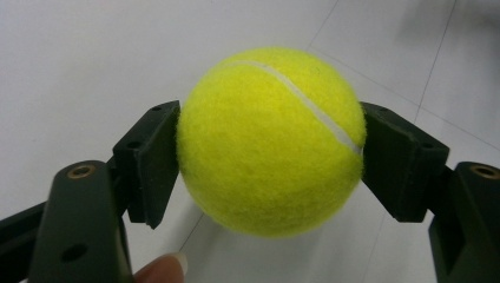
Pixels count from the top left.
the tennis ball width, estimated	6.7cm.
